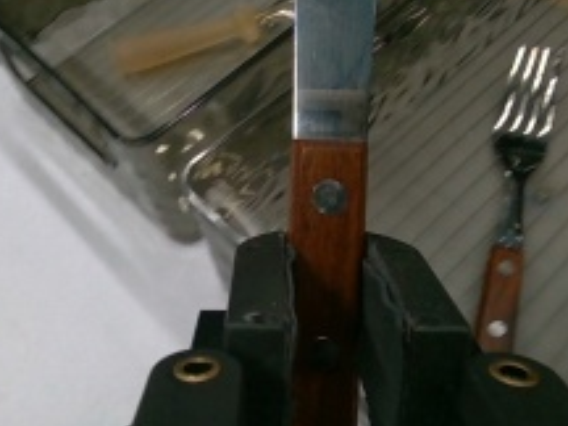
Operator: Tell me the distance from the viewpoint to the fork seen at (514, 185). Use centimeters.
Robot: About 25.8 cm from the camera.
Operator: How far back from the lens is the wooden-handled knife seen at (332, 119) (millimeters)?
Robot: Its depth is about 84 mm.
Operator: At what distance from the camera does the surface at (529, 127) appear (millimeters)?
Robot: Depth: 273 mm.
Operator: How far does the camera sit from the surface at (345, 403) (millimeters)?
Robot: I'd estimate 88 mm.
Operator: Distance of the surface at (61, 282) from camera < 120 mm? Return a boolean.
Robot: false
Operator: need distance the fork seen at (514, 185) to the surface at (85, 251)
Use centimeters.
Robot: The distance is about 19.6 cm.
